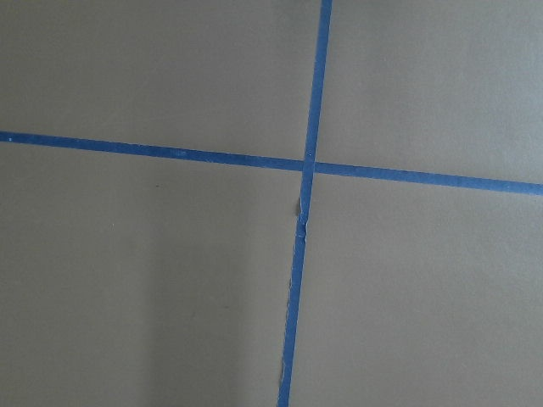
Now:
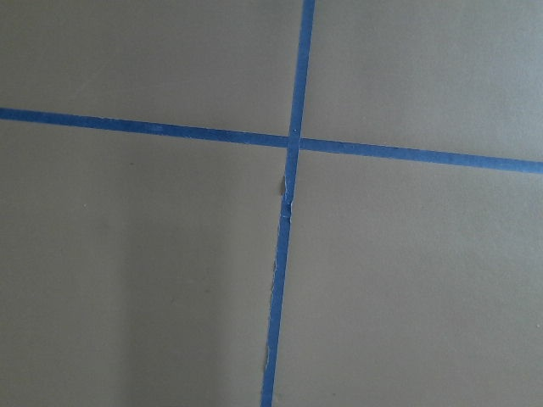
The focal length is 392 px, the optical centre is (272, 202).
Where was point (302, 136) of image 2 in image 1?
[316, 160]
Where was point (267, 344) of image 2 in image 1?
[283, 359]
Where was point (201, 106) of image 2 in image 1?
[222, 132]
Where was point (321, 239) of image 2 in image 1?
[335, 258]
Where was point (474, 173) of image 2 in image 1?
[482, 195]
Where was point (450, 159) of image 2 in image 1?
[459, 182]
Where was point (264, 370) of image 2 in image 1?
[280, 383]
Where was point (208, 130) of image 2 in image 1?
[228, 154]
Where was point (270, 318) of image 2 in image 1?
[286, 333]
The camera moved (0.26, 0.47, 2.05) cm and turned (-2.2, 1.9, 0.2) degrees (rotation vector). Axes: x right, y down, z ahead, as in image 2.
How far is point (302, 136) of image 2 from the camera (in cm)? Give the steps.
Same point in image 1: (316, 160)
Lens distortion: small
Corrected for the turn = (316, 160) rotated by (2.2, -1.9, -0.2) degrees = (303, 145)
Parallax in y = 145 - 136 = 9 px, too small to triangulate
Depth ≈ 34.2 cm
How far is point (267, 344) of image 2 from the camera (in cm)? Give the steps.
Same point in image 1: (283, 359)
Lens distortion: small
Corrected for the turn = (283, 359) rotated by (2.2, -1.9, -0.2) degrees = (270, 342)
Parallax in x = 270 - 267 = 3 px, too small to triangulate
Depth ≈ 35.0 cm
